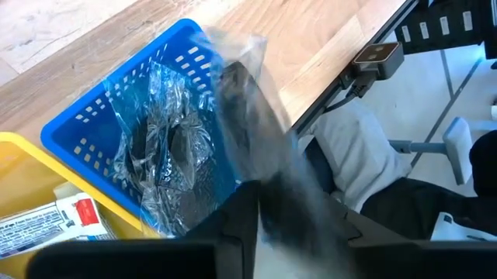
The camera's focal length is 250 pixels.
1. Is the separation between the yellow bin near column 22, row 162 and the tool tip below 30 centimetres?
yes
